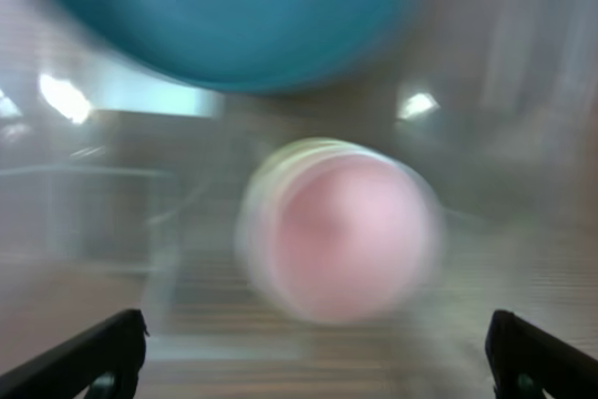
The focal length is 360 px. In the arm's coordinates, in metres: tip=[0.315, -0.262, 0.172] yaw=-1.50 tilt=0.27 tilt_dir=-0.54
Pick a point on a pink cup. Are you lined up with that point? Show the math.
Pink cup: at (338, 236)
Going straight down, the gripper lands at: (294, 251)
Offset right in the image ≈ 0.018 m
Offset up in the image ≈ 0.007 m
Image right, in the arm's axes = (cos(yaw), sin(yaw)) = (cos(-1.50), sin(-1.50)) = (0.071, -0.997)
Image up, in the arm's axes = (-sin(yaw), cos(yaw)) = (0.997, 0.071)
Move = offset right × image right + offset up × image up = 0.018 × (0.071, -0.997) + 0.007 × (0.997, 0.071) = (0.008, -0.017) m
Target = tip + move = (0.315, -0.262) + (0.008, -0.017) = (0.323, -0.279) m
Length of the move = √(0.008² + (-0.017)²) = 0.019 m
Lined up (within 0.02 m)? 0.019 < 0.02, so yes
